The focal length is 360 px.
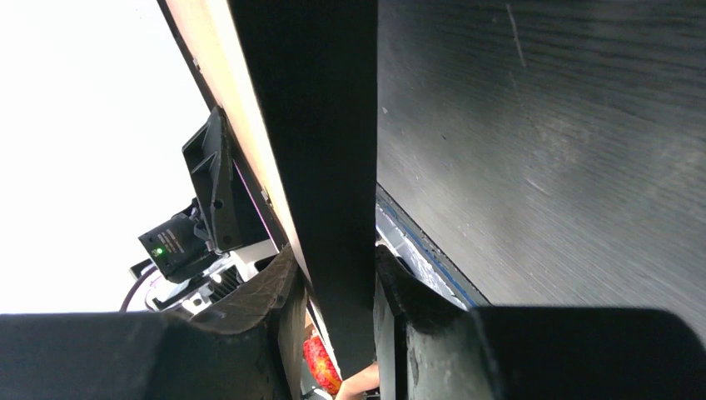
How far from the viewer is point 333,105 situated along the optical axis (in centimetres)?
6.9

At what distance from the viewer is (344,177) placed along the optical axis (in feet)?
0.276

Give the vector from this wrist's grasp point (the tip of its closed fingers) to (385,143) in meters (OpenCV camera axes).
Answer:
(0.033, -0.068, 0.147)

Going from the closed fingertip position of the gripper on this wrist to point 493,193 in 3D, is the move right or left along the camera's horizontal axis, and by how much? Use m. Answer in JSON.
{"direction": "right", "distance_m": 0.068}

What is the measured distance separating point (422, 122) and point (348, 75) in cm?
12.9

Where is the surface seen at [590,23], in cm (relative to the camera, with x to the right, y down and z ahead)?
(4.7, -3.5, 6.9)

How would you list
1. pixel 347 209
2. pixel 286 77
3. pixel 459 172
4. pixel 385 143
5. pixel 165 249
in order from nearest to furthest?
pixel 286 77
pixel 347 209
pixel 459 172
pixel 385 143
pixel 165 249

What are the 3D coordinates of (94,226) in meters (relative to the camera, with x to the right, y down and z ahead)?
(-0.619, 0.053, 0.868)

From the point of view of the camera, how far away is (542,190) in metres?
0.122

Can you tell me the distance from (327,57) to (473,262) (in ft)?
0.834

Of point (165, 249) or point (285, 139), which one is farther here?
point (165, 249)

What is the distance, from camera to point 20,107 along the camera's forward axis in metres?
0.687

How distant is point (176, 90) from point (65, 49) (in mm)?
195

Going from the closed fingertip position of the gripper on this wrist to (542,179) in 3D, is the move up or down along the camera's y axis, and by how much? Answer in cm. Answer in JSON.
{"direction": "up", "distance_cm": 2.6}

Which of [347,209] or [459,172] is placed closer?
[347,209]

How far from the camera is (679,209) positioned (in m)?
0.077

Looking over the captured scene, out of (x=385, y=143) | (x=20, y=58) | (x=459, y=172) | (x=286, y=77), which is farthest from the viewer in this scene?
(x=20, y=58)

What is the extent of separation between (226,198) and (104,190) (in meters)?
0.698

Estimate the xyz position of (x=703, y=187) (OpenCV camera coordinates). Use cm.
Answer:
(6.9, -0.3, 6.9)

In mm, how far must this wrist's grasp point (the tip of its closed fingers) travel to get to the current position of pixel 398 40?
90

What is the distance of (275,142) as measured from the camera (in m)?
0.071

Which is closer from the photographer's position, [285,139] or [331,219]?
[285,139]

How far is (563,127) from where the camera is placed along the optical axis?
94 millimetres

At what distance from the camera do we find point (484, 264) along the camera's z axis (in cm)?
25.3

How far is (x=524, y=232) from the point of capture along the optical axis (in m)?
0.158

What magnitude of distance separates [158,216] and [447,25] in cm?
96.3

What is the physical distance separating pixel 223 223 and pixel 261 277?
230mm
